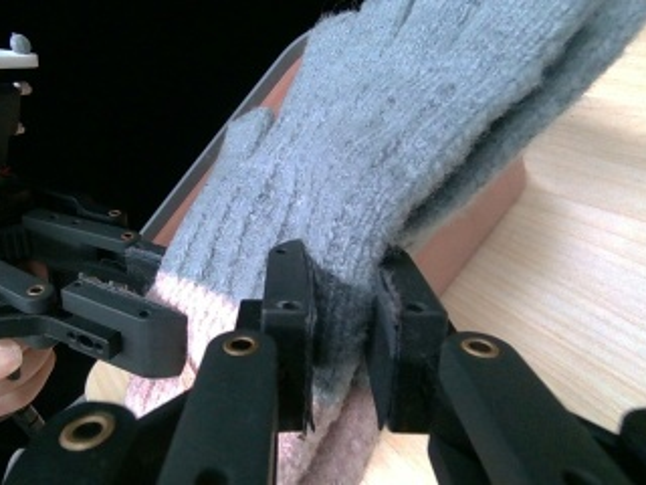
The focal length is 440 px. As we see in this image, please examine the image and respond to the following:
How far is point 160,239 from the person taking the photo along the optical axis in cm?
33.3

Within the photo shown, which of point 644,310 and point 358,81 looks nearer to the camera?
point 358,81

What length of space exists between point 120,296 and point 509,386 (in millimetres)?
116

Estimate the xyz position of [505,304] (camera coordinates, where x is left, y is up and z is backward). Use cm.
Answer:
(-10.5, -3.6, -26.1)

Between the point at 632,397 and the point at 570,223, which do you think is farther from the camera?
the point at 570,223

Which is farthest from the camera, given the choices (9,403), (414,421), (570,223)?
(570,223)

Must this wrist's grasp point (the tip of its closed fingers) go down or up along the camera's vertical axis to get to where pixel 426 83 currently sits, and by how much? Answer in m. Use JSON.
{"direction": "up", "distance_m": 0.042}

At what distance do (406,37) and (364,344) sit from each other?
75 millimetres

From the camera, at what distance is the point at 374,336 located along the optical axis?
0.089 m

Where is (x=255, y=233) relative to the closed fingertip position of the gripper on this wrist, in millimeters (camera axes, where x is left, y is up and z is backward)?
(20, 9, -12)

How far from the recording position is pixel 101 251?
0.172 metres

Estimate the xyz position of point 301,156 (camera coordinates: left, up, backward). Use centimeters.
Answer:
(0.6, 2.5, -12.9)

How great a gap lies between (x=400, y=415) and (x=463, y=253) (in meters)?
0.208

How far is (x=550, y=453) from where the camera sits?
0.160 feet

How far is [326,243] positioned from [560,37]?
6.1 cm

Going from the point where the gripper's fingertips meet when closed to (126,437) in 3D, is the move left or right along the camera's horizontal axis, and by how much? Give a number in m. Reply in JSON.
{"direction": "left", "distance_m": 0.024}

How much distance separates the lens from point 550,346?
0.785ft

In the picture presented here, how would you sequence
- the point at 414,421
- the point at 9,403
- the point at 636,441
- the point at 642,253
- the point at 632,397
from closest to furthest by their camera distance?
1. the point at 636,441
2. the point at 414,421
3. the point at 9,403
4. the point at 632,397
5. the point at 642,253

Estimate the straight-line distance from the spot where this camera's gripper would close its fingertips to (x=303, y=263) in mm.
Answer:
22

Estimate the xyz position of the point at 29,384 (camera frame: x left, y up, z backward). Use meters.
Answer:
(0.131, -0.064, -0.185)

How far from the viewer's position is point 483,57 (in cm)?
9.3

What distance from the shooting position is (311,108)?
0.140m

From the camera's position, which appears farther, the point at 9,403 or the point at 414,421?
the point at 9,403

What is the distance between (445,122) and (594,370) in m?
0.192

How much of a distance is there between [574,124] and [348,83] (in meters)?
0.226

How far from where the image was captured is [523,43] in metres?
0.089

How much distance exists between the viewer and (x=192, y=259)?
0.430ft
